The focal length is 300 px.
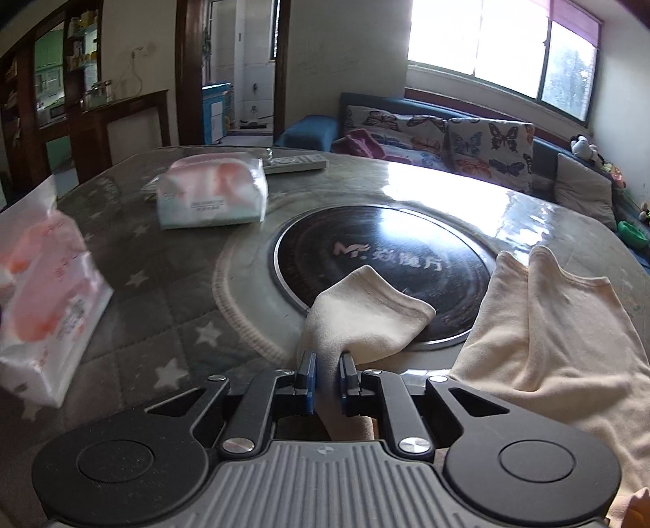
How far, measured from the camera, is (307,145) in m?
1.16

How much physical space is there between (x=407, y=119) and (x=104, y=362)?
71.77 inches

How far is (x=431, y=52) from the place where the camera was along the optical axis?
1.90 m

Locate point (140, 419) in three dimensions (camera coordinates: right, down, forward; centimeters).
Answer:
(-4.8, 3.4, 6.2)

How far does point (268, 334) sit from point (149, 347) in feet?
0.30

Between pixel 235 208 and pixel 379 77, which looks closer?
pixel 235 208

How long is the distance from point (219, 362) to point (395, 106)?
187.0cm

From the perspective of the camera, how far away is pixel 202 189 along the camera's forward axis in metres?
0.29

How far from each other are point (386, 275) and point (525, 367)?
15.1 cm

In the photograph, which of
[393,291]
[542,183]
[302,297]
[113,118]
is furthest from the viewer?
[542,183]

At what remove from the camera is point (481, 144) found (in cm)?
152.5

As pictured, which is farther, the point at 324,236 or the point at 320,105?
the point at 320,105

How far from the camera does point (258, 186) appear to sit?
0.30 meters

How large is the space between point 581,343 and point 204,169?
1.358 ft

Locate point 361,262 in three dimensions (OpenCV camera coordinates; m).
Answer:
(0.033, -0.023, 0.294)

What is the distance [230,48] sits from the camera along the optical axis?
9.488 ft

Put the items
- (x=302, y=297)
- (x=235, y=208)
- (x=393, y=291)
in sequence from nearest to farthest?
(x=393, y=291)
(x=302, y=297)
(x=235, y=208)

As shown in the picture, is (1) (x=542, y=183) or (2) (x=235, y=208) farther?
(1) (x=542, y=183)

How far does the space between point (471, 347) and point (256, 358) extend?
0.15 meters

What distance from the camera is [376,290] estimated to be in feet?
0.73

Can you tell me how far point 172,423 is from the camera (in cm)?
6.3

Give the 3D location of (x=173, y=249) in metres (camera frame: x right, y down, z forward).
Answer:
(-0.160, -0.039, 0.286)

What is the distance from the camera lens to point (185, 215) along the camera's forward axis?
29.9 centimetres
